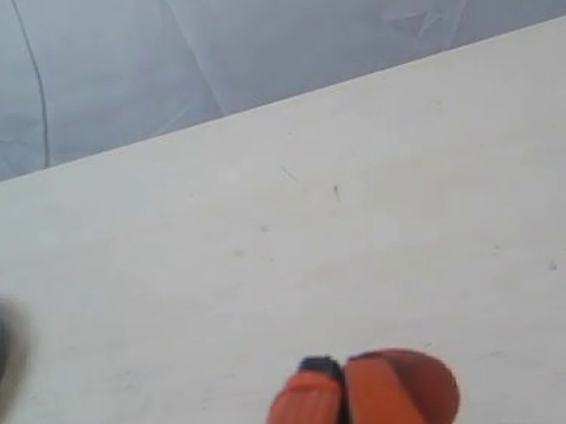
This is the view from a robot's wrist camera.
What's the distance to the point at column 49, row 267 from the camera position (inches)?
about 23.3 inches
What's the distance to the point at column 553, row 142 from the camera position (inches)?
about 18.9 inches
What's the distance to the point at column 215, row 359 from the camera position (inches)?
about 16.9 inches
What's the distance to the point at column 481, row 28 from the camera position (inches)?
about 29.4 inches
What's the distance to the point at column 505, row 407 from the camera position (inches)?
about 12.9 inches
